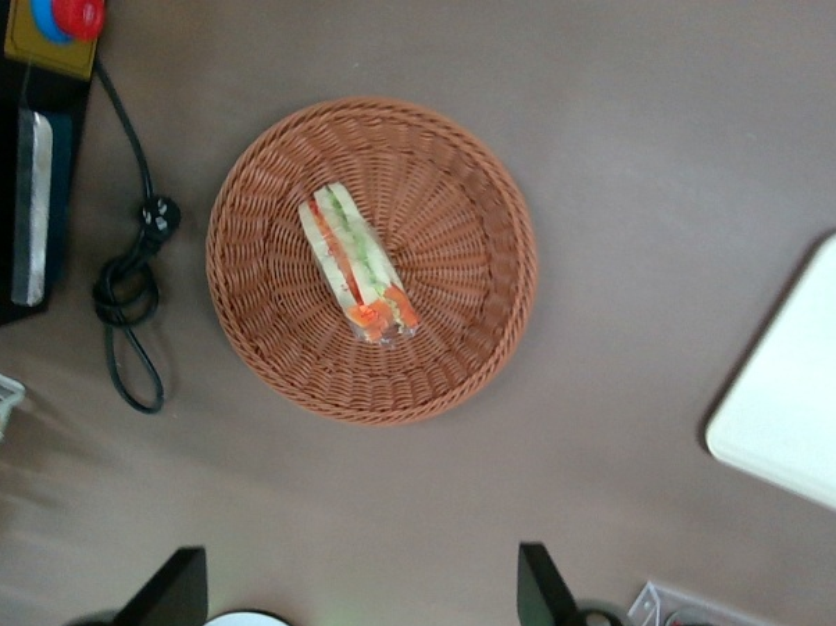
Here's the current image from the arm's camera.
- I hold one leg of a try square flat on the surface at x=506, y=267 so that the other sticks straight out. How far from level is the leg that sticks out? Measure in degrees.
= 31
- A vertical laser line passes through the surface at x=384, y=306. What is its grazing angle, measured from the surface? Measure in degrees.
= 26
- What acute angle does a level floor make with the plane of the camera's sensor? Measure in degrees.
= 14
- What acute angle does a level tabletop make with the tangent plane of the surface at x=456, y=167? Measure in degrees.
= 58
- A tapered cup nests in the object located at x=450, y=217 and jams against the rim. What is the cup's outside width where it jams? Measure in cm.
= 28
